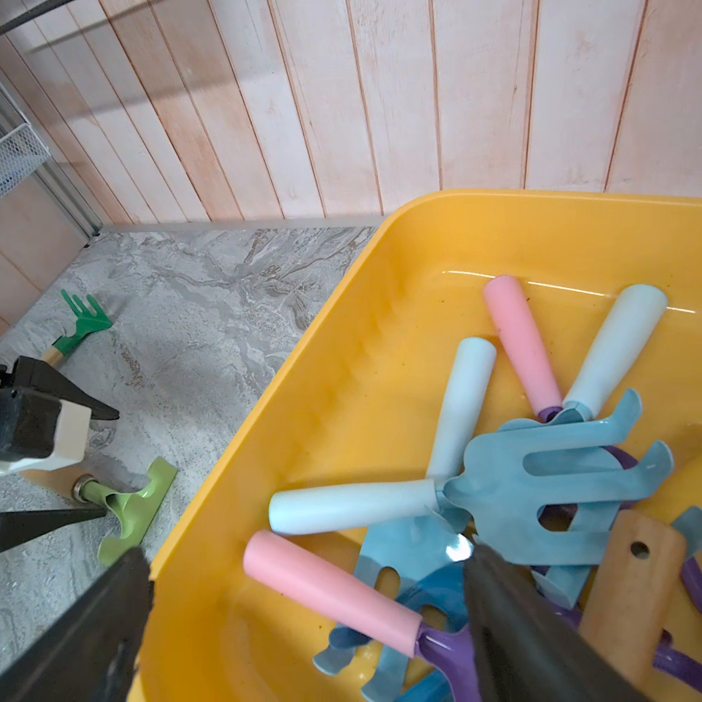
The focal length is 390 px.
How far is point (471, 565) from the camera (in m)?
0.09
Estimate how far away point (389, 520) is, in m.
0.23
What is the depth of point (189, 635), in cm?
20.9
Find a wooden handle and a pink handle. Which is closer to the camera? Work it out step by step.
Wooden handle: at (639, 571), depth ≈ 15.5 cm
Pink handle: at (280, 564), depth ≈ 22.0 cm
Comparison: 15.5 < 22.0
Closer: wooden handle
